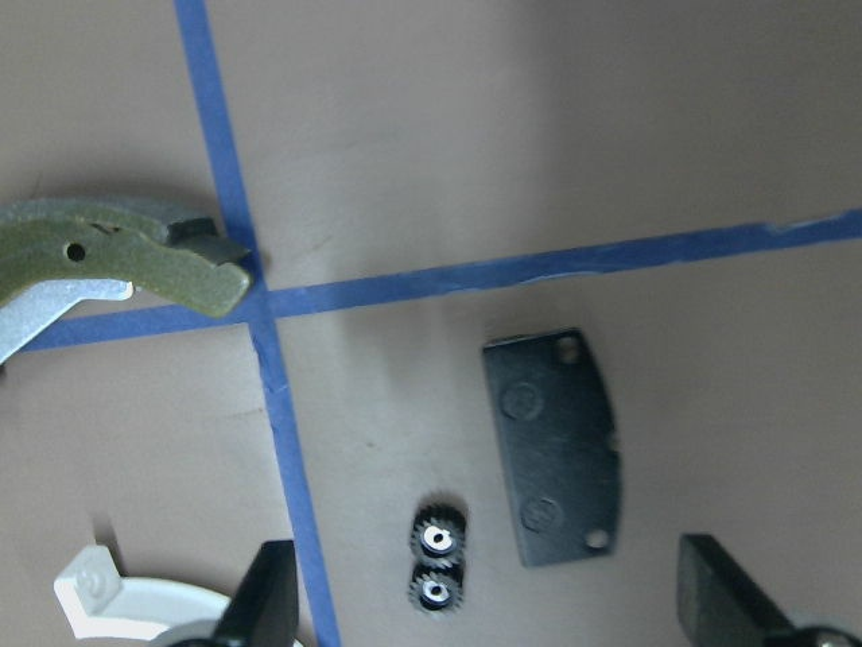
- left/right distance from the fingertips to the small black toothed bearing gear at pixel x=438, y=535
In inches, please. Use a full sentence.
- The lateral shift required before the jaws line up with the small black toothed bearing gear at pixel x=438, y=535 is 0.5 inches to the left.
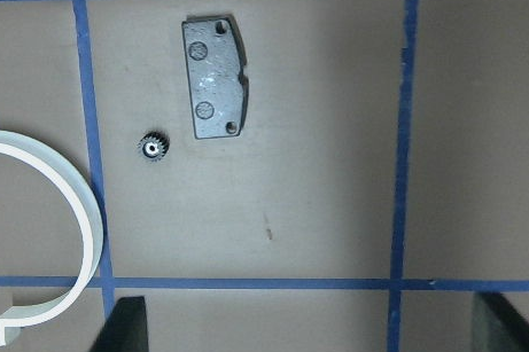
- left/right distance from the fingertips to the small black toothed bearing gear at pixel x=153, y=146
In inches, please. Use a full sentence.
- The lateral shift required before the jaws line up with the small black toothed bearing gear at pixel x=153, y=146 is 4.0 inches to the left.
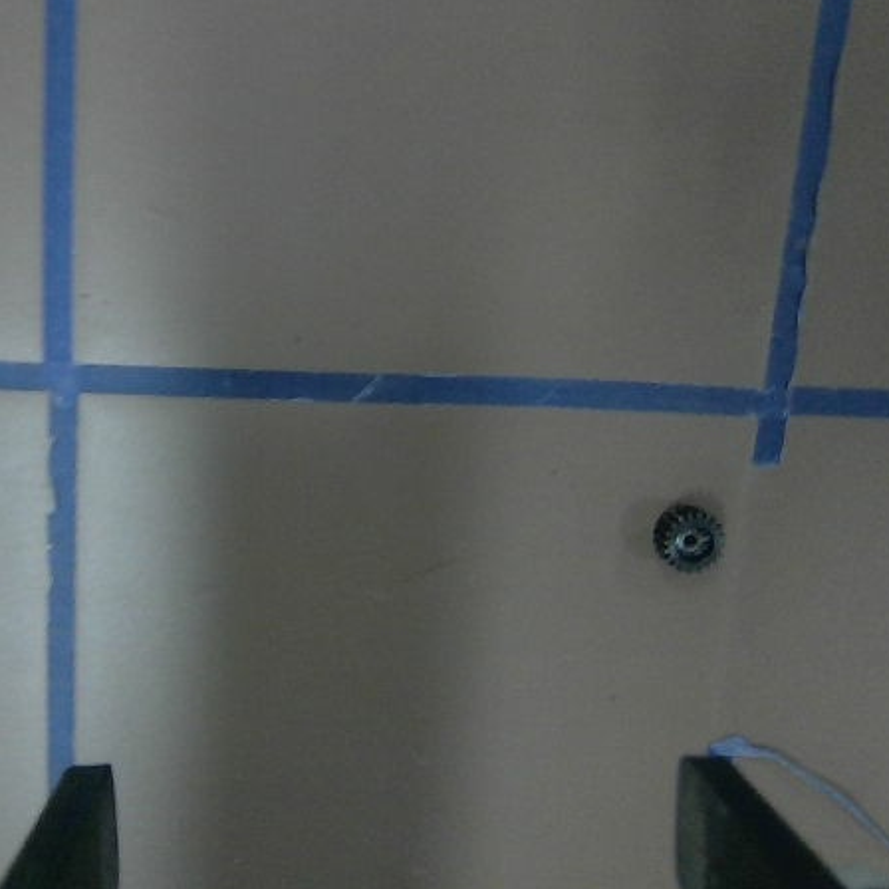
- left/right distance from the fingertips to the small black toothed bearing gear at pixel x=685, y=532
In inches, please. Use a full sentence.
- The lateral shift required before the jaws line up with the small black toothed bearing gear at pixel x=685, y=532 is 4.4 inches to the right.
